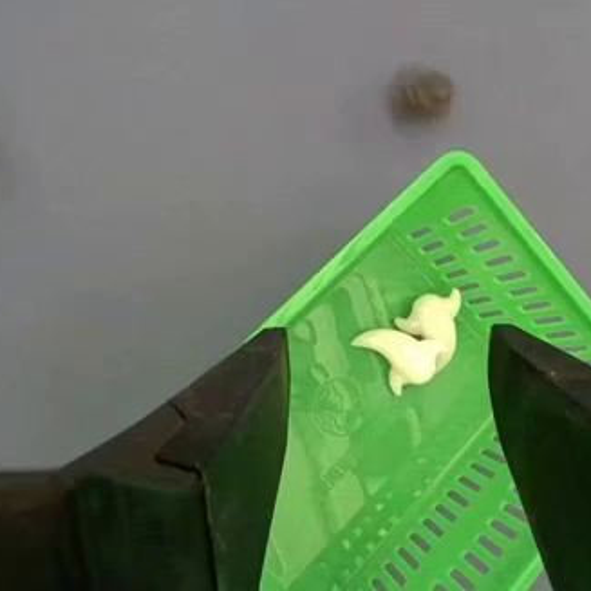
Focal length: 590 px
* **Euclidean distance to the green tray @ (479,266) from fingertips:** 10.8 centimeters.
